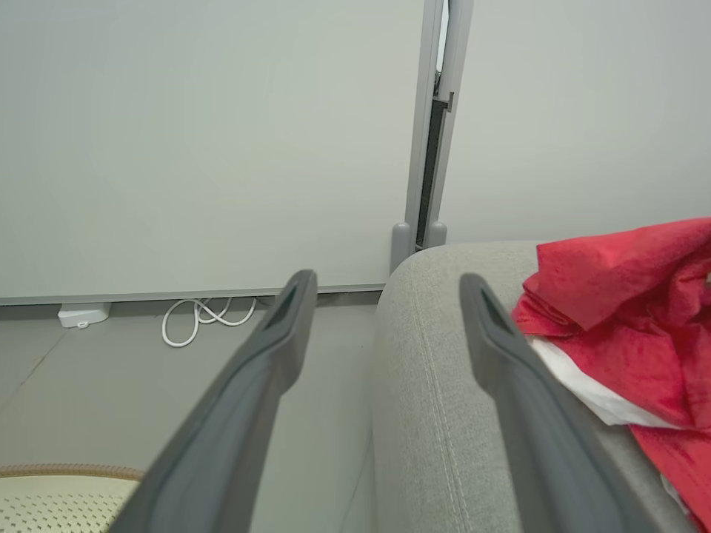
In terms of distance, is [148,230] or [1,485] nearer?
[1,485]

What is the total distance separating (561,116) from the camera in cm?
63.2

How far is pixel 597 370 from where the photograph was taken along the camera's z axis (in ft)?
0.754

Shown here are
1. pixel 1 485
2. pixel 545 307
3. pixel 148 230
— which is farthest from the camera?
pixel 148 230

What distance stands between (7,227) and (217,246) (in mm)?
380

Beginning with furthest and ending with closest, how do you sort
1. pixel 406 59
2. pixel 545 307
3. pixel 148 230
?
1. pixel 148 230
2. pixel 406 59
3. pixel 545 307

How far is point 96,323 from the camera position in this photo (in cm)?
85.0

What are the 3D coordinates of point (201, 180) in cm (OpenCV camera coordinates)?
(-28.1, -15.7, 68.0)

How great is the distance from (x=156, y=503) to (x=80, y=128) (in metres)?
0.756

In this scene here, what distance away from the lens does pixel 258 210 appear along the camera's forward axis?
722 millimetres

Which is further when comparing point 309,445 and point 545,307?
point 309,445

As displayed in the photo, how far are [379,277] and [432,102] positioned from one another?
0.385 m

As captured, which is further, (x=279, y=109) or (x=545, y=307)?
(x=279, y=109)

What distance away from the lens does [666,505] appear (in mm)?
188

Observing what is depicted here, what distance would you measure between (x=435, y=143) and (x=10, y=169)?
748mm

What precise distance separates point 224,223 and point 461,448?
62.3cm

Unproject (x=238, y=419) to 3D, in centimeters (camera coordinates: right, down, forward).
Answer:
(-2.1, 2.7, 6.6)

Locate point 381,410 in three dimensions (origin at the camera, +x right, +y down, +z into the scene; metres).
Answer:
(0.028, 0.155, 0.387)

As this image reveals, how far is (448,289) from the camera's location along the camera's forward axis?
0.392 metres

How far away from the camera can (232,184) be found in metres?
0.688

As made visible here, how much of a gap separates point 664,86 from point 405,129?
49.2 cm

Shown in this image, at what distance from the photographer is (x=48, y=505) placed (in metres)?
0.444

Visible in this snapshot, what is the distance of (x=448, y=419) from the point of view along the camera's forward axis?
272 mm
